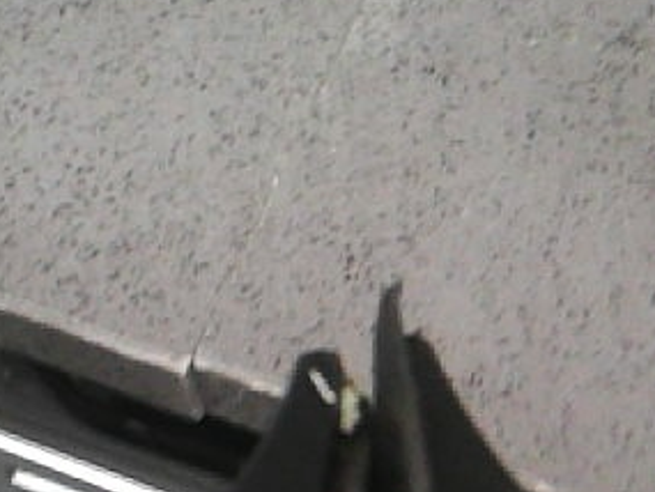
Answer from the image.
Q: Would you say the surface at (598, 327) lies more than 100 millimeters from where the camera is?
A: yep
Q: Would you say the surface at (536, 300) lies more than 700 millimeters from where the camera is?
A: nope
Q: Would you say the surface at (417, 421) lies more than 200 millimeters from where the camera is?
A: nope
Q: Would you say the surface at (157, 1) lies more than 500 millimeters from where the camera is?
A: nope
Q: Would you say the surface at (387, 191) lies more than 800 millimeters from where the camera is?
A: nope
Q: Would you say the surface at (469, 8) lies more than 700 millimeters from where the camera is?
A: nope
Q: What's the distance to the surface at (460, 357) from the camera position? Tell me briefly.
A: It's roughly 305 millimeters from the lens.
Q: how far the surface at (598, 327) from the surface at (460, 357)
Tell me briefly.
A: It comes to 38 millimeters.
